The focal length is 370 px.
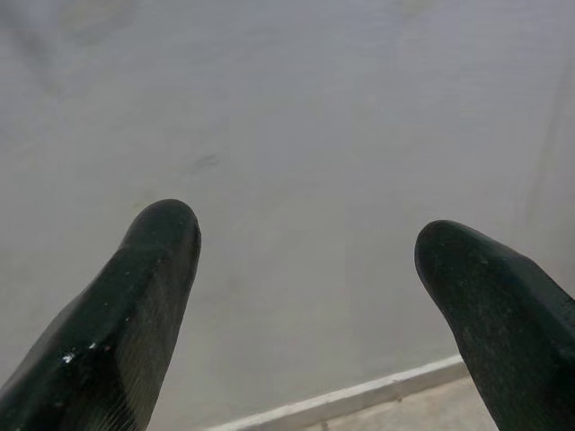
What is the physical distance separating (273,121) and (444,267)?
0.336m

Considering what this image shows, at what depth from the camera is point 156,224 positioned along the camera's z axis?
8.6 cm

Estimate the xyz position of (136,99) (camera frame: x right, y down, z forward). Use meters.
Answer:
(-0.151, -0.114, 0.355)

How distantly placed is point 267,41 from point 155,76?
0.113 meters

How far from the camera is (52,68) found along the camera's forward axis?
0.325 meters

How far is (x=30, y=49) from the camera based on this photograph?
1.029ft

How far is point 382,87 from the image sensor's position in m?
0.411

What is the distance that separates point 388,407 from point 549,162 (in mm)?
585

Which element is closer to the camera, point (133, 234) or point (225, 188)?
point (133, 234)

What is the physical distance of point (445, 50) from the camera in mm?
406

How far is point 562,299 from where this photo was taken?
0.065 m

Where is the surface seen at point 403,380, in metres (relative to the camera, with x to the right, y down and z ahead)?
(0.243, 0.355, 0.784)

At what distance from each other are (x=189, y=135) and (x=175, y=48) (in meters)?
0.086

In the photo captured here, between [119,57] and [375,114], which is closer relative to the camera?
[119,57]

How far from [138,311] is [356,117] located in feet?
1.303

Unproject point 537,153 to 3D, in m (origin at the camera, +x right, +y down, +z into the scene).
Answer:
(0.355, -0.090, 0.522)

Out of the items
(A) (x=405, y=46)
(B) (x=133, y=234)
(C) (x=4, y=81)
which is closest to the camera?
(B) (x=133, y=234)

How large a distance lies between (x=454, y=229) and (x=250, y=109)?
0.328 meters

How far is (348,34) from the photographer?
0.372 meters

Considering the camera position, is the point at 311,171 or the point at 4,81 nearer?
the point at 4,81

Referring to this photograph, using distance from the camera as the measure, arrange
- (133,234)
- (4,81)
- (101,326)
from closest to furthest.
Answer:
(101,326) < (133,234) < (4,81)

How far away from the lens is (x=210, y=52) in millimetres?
349

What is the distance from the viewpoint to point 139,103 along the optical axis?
0.359 metres
